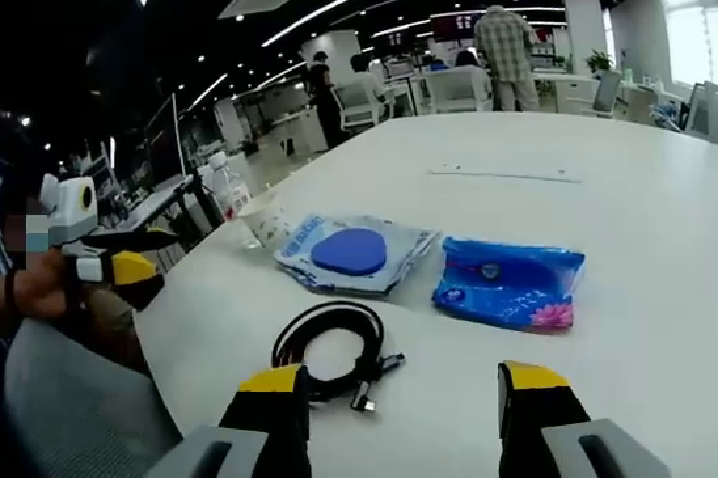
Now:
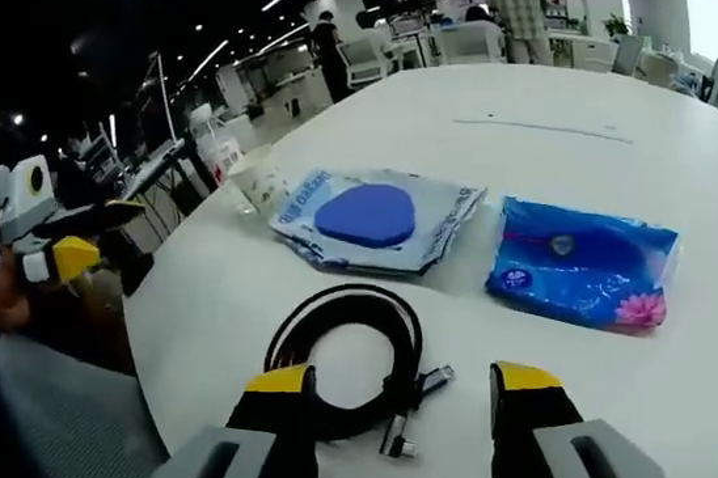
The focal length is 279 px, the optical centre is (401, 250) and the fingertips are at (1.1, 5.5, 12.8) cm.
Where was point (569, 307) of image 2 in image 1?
[494, 314]
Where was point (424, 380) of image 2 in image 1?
[384, 362]
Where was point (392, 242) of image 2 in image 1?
[368, 272]
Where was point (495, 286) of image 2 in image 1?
[437, 301]
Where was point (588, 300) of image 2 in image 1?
[509, 309]
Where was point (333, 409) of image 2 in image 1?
[315, 381]
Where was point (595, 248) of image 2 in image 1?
[516, 272]
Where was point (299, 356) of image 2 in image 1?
[295, 354]
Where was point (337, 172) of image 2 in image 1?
[328, 217]
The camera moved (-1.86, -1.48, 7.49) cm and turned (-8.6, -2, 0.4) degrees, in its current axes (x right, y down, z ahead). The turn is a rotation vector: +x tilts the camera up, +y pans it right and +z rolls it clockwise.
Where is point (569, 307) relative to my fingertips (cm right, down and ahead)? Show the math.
Same point in image 1: (494, 314)
Lens distortion: too large to triangulate
Depth by eye ≈ 14.4 cm
Right of the camera ≈ 10.2 cm
Down from the camera ≈ 3.4 cm
Offset = (right, down, depth) − fingertips = (10.2, 3.4, 14.4) − (1.1, 5.5, 12.8) = (9.1, -2.1, 1.6) cm
Between the fingers? no
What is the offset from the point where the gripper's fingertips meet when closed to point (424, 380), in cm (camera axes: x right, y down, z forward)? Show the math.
Same point in image 1: (384, 362)
Lens distortion: small
Corrected for the turn = (384, 362) rotated by (8.6, 2, -0.4) degrees = (395, 316)
Shift in y = 316 − 380 = -64 px
Pixels from centre = 316 − 250 = 66 px
Depth = (focal length × move down − pixels from centre × move ahead) ÷ shift = (279 × (-1.48) − 66 × 7.49) ÷ (-64) = (-412.92 − 494.34) ÷ (-64) = -907.26 ÷ (-64) = 14.2 cm
Right of the camera ≈ 1.3 cm
Down from the camera ≈ 7.2 cm
Offset = (right, down, depth) − fingertips = (1.3, 7.2, 14.2) − (1.1, 5.5, 12.8) = (0.2, 1.7, 1.4) cm
Between the fingers? maybe
